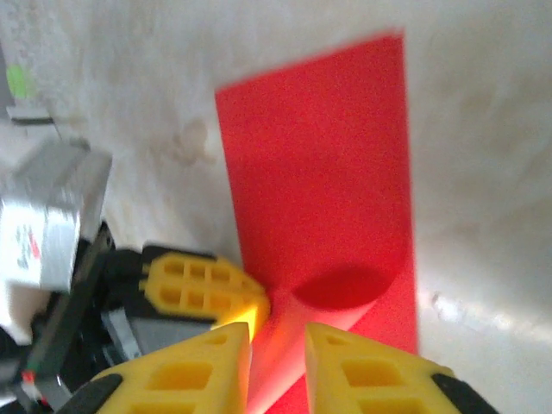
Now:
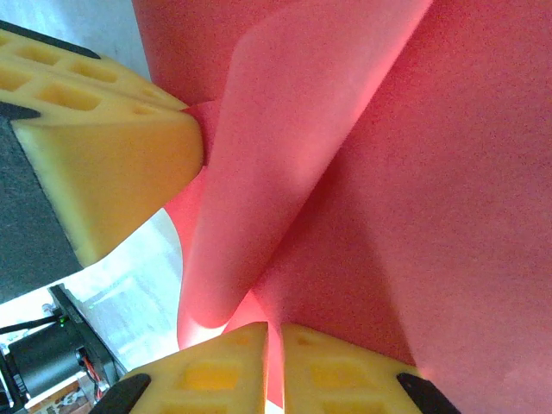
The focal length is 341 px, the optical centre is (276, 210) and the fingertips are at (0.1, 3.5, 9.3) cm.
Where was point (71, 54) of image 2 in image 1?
[207, 263]
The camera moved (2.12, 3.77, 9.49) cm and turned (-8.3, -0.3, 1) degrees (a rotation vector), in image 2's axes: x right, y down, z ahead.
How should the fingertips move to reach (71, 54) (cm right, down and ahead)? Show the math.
In image 1: (207, 263)
Lens distortion: small
Without the rotation = (207, 263) rotated by (8.3, 0.3, -1) degrees = (210, 214)
Disparity in y = 214 - 54 = 160 px
Pixels from centre = 214 - 210 = 4 px
Depth = (focal length * move down - pixels from centre * move ahead) / disparity = (341 * 3.77 - 4 * 9.49) / 160 = (1285.57 - 37.96) / 160 = 1247.61 / 160 = 7.8 cm
Right of the camera = (x - centre x) * depth / focal length = (71 - 276) * 7.8 / 341 = -4.7 cm
Down from the camera = (y - centre y) * depth / focal length = (54 - 210) * 7.8 / 341 = -3.6 cm
From the fingertips = (right, down, depth) - fingertips = (-4.7, -3.6, 7.8) - (0.1, 3.5, 9.3) = (-4.8, -7.1, -1.5) cm
Would the fingertips close on that exact spot? no
